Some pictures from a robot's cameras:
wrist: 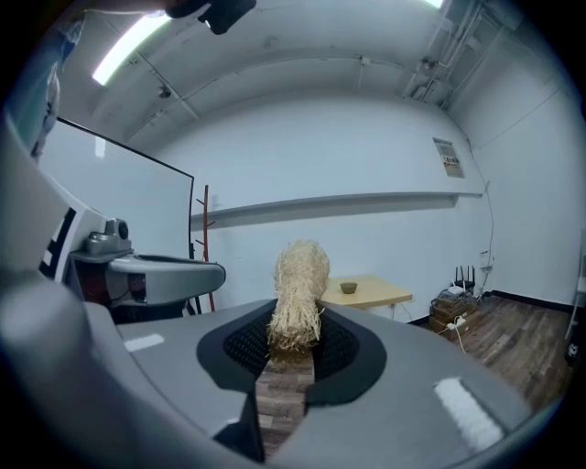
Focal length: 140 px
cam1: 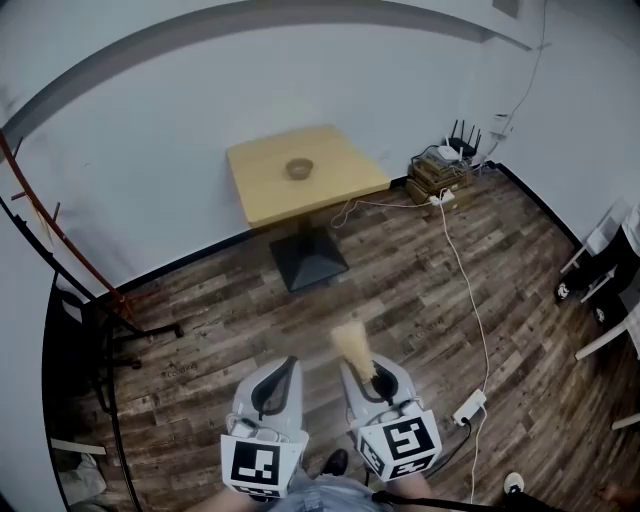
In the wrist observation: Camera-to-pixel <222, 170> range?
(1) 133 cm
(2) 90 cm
1
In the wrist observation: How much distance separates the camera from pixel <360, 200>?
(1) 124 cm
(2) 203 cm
1
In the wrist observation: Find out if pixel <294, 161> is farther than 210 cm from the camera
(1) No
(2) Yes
1
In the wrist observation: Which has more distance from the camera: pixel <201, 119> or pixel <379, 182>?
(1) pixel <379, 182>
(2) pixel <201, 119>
2
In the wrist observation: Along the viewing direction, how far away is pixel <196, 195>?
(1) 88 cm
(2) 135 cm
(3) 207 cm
2
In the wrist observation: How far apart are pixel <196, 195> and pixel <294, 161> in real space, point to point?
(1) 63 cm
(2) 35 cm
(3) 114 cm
3
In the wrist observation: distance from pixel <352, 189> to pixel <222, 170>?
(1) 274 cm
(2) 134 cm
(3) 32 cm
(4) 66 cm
2
